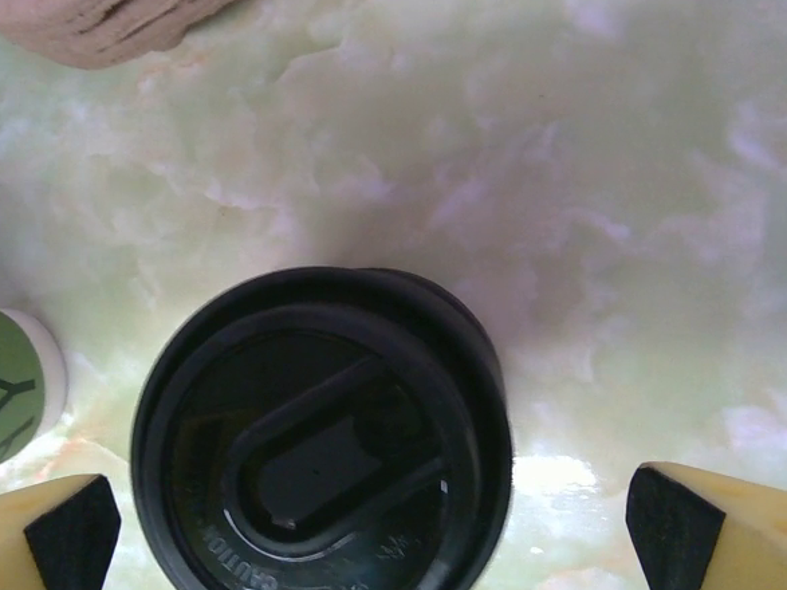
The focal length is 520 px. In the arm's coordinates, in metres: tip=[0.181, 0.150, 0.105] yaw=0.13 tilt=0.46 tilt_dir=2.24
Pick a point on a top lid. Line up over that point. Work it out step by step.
Top lid: pixel (325, 449)
Spot straight below the gripper: (396, 450)
Offset right in the image ≈ -0.016 m
Offset up in the image ≈ 0.000 m
Image right, in the arm's axes = (cos(yaw), sin(yaw)) = (cos(0.13), sin(0.13)) = (0.992, 0.130)
Image up, in the arm's axes = (-sin(yaw), cos(yaw)) = (-0.130, 0.992)
Move = offset right × image right + offset up × image up = -0.016 × (0.992, 0.130) + 0.000 × (-0.130, 0.992) = (-0.016, -0.002) m
Goal = tip + move = (0.181, 0.150) + (-0.016, -0.002) = (0.165, 0.148) m
Length of the move = √((-0.016)² + (-0.002)²) = 0.016 m
Lined up before moving (within 0.02 m)? 0.016 < 0.02, so yes
